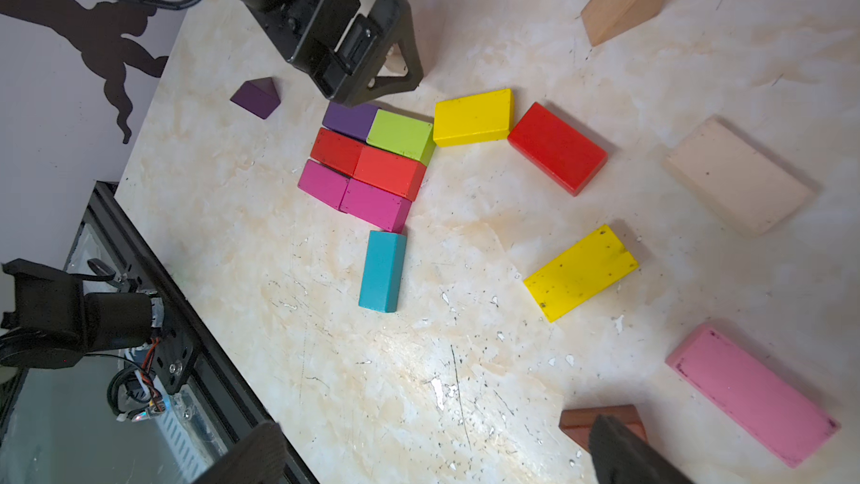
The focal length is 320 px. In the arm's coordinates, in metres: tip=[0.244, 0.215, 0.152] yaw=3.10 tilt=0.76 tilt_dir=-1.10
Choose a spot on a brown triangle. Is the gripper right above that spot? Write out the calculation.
Brown triangle: at (578, 418)
Spot straight below the gripper: (523, 368)
Error right in the image ≈ 0.034 m
Error up in the image ≈ -0.022 m
Image right, in the arm's axes = (cos(yaw), sin(yaw)) = (cos(3.10), sin(3.10)) = (-0.999, 0.042)
Image up, in the arm's axes = (-sin(yaw), cos(yaw)) = (-0.042, -0.999)
Move = error right · image right + error up · image up = 0.034 · (-0.999, 0.042) + (-0.022) · (-0.042, -0.999) = (-0.033, 0.023) m
New position = tip + move = (0.244, 0.215) + (-0.033, 0.023) = (0.211, 0.238) m
Distance to move = √((-0.033)² + 0.023²) = 0.040 m
Lined up (within 0.02 m)? 0.040 ≥ 0.02, so no
